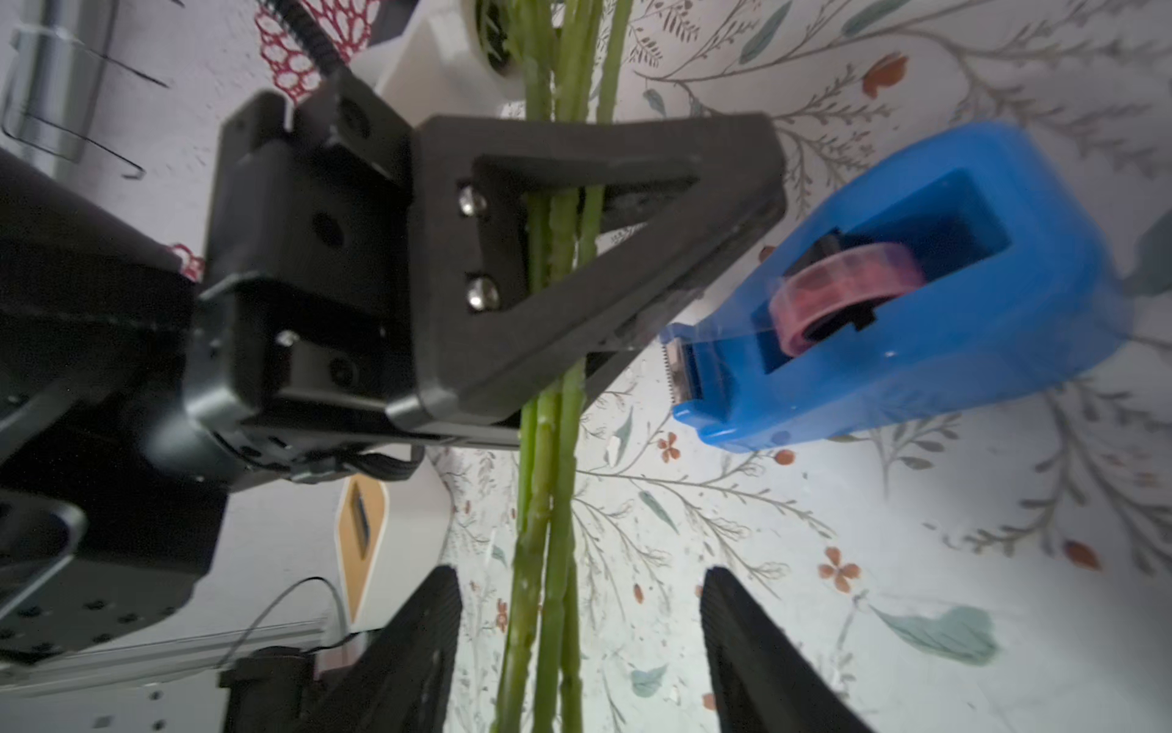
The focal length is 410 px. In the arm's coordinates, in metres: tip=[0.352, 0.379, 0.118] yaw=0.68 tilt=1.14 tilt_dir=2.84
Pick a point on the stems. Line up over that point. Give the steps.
Stems: pixel (544, 508)
Spot straight below the gripper: (583, 592)
Gap right in the image ≈ 0.000 m
Gap up in the image ≈ 0.017 m
Image right, in the arm's axes = (cos(yaw), sin(yaw)) = (cos(0.68), sin(0.68)) = (0.778, 0.629)
Image up, in the arm's axes = (-sin(yaw), cos(yaw)) = (-0.629, 0.778)
Move = gap right · image right + gap up · image up = 0.000 · (0.778, 0.629) + 0.017 · (-0.629, 0.778) = (-0.011, 0.013) m
Target = tip + move = (0.352, 0.379) + (-0.011, 0.013) = (0.341, 0.392) m
Distance to move = √((-0.011)² + 0.013²) = 0.017 m
Lined up before the move (within 0.02 m)? 0.017 < 0.02, so yes
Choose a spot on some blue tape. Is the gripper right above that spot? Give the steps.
Blue tape: pixel (950, 355)
Spot straight below the gripper: (583, 592)
Gap right in the image ≈ 0.069 m
Gap up in the image ≈ 0.049 m
Image right, in the arm's axes = (cos(yaw), sin(yaw)) = (cos(0.68), sin(0.68)) = (0.778, 0.629)
Image up, in the arm's axes = (-sin(yaw), cos(yaw)) = (-0.629, 0.778)
Move = gap right · image right + gap up · image up = 0.069 · (0.778, 0.629) + 0.049 · (-0.629, 0.778) = (0.023, 0.082) m
Target = tip + move = (0.352, 0.379) + (0.023, 0.082) = (0.375, 0.461) m
Distance to move = √(0.023² + 0.082²) = 0.085 m
Lined up (within 0.02 m)? 0.085 ≥ 0.02, so no
